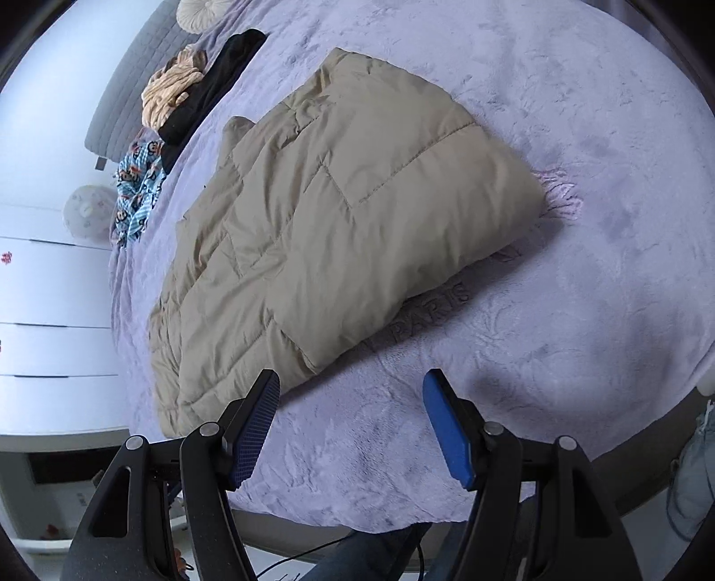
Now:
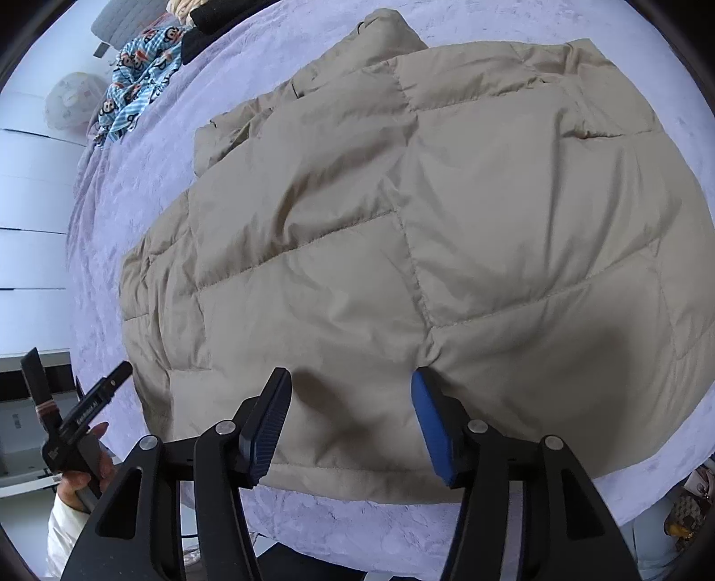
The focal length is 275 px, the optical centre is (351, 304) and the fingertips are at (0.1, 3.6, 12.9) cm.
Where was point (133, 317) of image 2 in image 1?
[157, 349]
